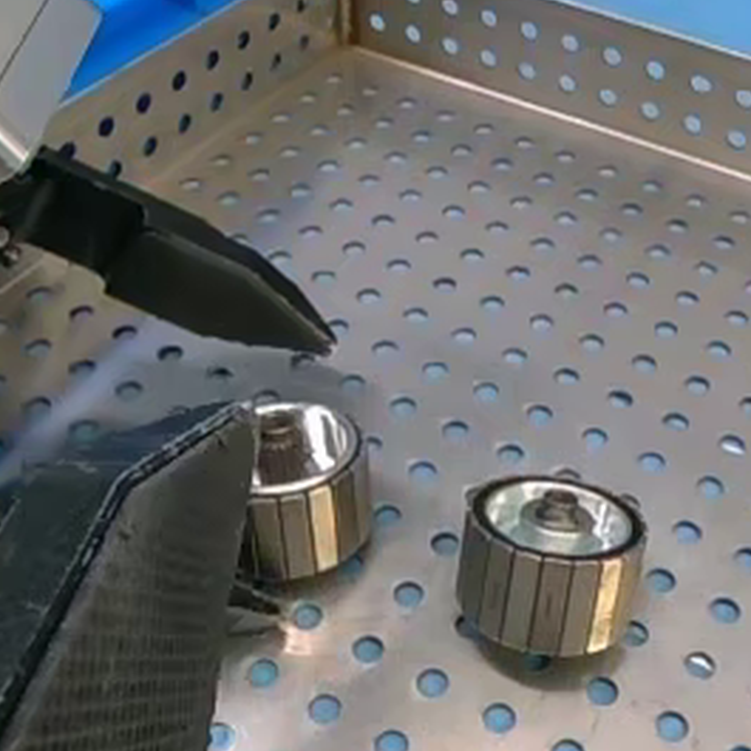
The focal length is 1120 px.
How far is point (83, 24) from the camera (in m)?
0.168
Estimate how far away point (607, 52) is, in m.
0.351
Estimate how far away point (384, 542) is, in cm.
24.0
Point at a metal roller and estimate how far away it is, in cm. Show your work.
Location: (554, 545)
Edge pixels: (459, 552), (635, 581)
Apparent span = √((635 - 459)² + (581 - 552)²) = 178 px
True span ≈ 3.4 cm
Depth = focal length × true span / apparent span = 1120 × 3.4 / 178 = 21.4 cm
